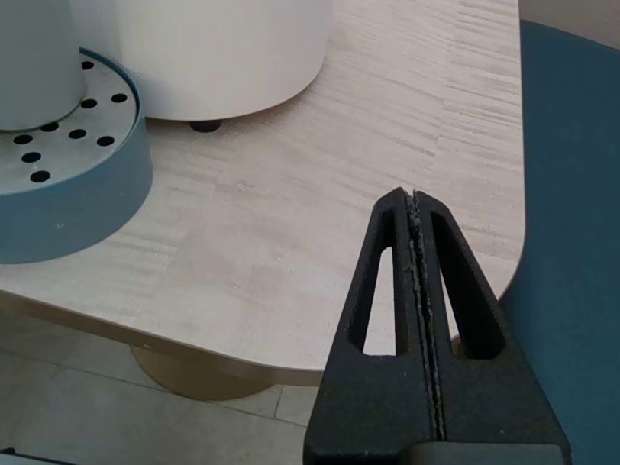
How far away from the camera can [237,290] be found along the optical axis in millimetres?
262

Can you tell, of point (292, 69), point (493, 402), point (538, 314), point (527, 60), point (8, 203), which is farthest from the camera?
point (527, 60)

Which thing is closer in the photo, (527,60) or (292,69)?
(292,69)

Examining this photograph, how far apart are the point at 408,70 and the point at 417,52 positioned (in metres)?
0.03

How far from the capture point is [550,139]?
86.0 cm

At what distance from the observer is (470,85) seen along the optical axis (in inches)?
16.08

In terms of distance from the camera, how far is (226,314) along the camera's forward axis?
0.25m

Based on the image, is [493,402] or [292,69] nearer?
[493,402]

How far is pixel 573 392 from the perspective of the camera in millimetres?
565

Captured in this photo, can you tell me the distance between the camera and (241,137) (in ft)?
1.09

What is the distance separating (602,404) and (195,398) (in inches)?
28.25

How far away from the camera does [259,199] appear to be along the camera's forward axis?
0.989 feet

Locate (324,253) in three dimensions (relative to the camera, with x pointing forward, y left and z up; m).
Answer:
(0.282, -0.008, -0.012)

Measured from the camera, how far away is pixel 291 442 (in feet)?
3.08

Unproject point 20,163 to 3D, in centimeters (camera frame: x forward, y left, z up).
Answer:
(23.7, 13.2, 3.2)

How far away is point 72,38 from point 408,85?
0.25 meters

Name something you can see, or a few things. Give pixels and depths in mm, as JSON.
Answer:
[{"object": "tray", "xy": [17, 196], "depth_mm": 231}]

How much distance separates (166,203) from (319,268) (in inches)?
3.80
